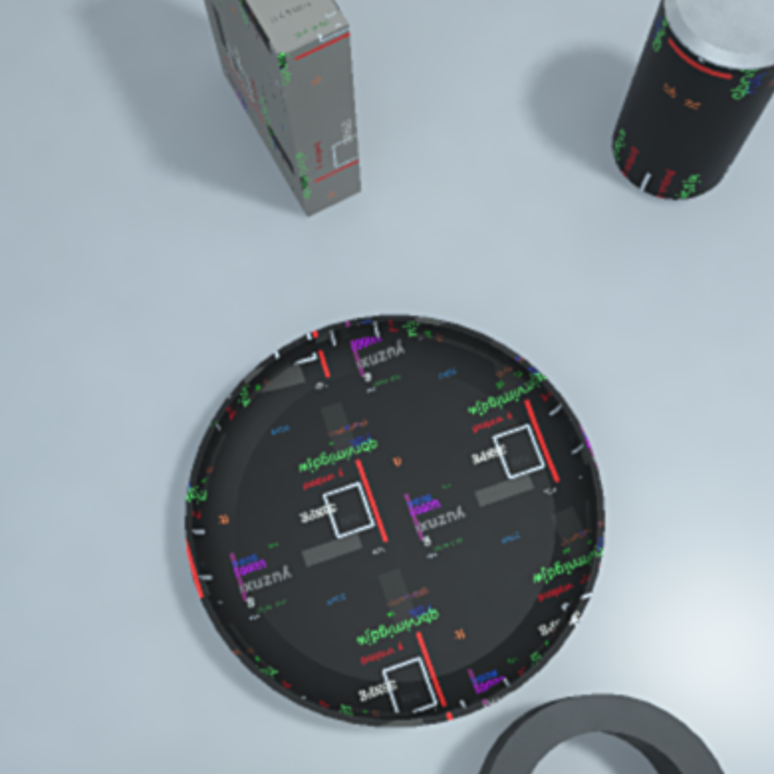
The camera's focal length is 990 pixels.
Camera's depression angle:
71°
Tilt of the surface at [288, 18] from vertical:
90°
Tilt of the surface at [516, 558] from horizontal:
0°
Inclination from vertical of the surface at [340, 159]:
0°
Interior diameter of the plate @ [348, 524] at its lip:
19 cm
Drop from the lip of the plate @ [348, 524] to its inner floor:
2 cm
